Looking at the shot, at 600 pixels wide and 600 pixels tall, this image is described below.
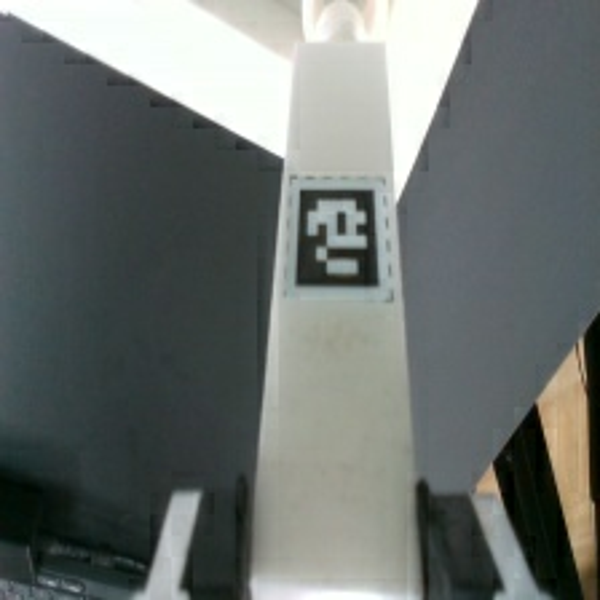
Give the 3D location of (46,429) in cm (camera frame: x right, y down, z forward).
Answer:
(-20.3, 6.0, 33.5)

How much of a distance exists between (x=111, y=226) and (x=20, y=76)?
61 mm

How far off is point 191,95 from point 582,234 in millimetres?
225

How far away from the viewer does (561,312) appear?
277mm

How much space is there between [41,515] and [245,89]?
1.098 ft

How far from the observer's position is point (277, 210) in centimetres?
24.1

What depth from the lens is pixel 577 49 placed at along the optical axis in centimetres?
20.2

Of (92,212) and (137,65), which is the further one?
(92,212)

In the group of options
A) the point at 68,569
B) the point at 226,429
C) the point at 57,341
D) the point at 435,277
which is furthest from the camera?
the point at 68,569

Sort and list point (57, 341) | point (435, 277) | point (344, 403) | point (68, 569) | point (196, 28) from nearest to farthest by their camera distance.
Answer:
point (344, 403)
point (196, 28)
point (435, 277)
point (57, 341)
point (68, 569)

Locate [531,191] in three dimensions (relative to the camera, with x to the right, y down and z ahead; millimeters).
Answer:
(127, -33, 237)

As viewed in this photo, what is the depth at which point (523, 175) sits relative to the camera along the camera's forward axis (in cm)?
23.2

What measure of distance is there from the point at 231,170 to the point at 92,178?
0.077 m

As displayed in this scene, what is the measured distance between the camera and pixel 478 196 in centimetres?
23.8

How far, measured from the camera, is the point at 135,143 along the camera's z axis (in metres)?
0.224

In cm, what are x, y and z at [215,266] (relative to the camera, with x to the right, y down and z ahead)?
(-5.4, -1.0, 25.9)

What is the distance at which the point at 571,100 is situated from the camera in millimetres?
213

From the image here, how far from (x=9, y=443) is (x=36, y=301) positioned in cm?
11.7

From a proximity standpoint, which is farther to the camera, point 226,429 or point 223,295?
point 226,429

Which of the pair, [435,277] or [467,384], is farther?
[467,384]

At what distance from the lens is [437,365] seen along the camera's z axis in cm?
29.9

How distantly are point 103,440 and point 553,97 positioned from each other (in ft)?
1.103

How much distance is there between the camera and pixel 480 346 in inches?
11.45
